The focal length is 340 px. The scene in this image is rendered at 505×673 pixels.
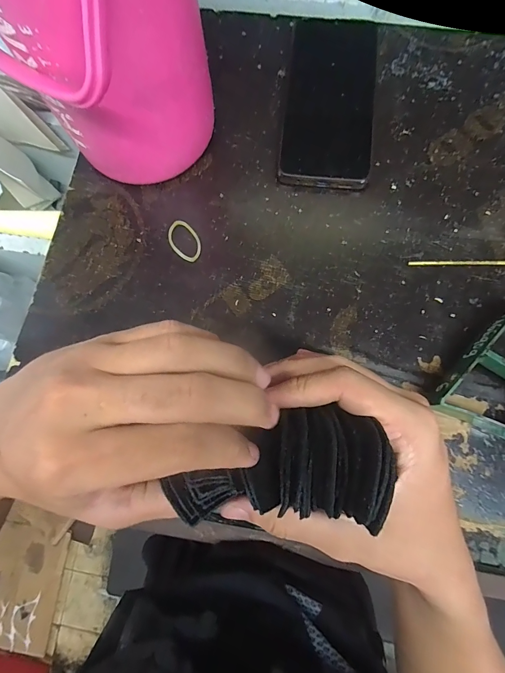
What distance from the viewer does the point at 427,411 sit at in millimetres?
161

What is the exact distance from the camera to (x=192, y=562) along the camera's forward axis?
429 millimetres

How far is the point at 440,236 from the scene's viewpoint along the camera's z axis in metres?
0.27

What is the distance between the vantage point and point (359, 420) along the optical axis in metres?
0.16

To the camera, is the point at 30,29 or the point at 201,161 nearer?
the point at 30,29

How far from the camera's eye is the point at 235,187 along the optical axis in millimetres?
279

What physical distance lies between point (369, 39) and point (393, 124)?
0.258 feet

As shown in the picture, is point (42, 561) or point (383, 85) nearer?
point (383, 85)

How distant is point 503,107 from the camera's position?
0.29 metres

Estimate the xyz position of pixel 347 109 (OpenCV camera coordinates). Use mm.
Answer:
(79, -187, 280)

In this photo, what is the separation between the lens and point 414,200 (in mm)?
274

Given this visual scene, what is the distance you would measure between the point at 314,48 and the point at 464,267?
8.84 inches

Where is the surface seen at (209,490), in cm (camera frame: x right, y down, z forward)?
(-2.0, 7.1, 15.7)

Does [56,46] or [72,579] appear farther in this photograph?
[72,579]

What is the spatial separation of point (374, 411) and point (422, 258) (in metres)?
0.16

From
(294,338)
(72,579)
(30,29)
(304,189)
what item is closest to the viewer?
(30,29)

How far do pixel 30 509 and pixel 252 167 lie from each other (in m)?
1.69

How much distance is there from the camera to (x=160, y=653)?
30.6cm

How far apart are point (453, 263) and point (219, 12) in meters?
0.32

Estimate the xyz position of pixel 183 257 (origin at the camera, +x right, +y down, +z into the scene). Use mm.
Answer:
(-54, -62, 266)

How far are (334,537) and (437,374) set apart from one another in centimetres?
14.3

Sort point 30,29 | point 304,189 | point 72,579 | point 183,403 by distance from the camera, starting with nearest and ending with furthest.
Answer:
1. point 183,403
2. point 30,29
3. point 304,189
4. point 72,579

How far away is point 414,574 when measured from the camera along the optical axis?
0.16 meters
